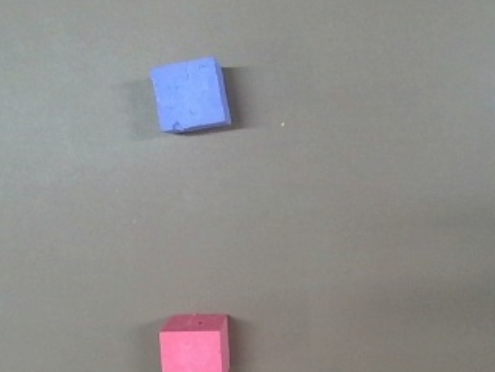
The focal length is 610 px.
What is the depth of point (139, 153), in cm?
62.3
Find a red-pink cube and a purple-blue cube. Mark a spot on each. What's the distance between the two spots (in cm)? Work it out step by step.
Red-pink cube: pixel (194, 350), depth ~ 59.4 cm
Purple-blue cube: pixel (191, 99), depth ~ 55.7 cm
Gap across the image ~ 23.8 cm
Depth gap = 59.4 - 55.7 = 3.7 cm
Straight-line distance = sqrt(gap across the image**2 + depth gap**2) = sqrt(23.8**2 + 3.7**2) = 24.1 cm
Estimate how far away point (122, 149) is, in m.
0.623
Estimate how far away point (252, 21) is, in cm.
60.0
